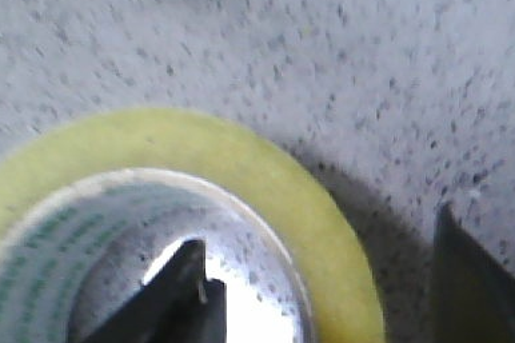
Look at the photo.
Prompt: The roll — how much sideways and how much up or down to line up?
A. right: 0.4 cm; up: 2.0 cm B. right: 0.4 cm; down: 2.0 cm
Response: B. right: 0.4 cm; down: 2.0 cm

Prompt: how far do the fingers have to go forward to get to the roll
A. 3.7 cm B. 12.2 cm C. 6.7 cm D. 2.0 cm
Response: D. 2.0 cm

